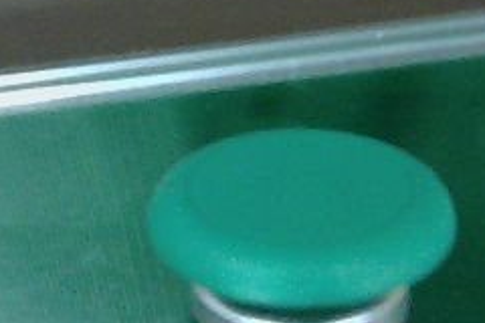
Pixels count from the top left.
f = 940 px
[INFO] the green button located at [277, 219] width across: 4.3 cm
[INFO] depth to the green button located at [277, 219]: 13.1 cm
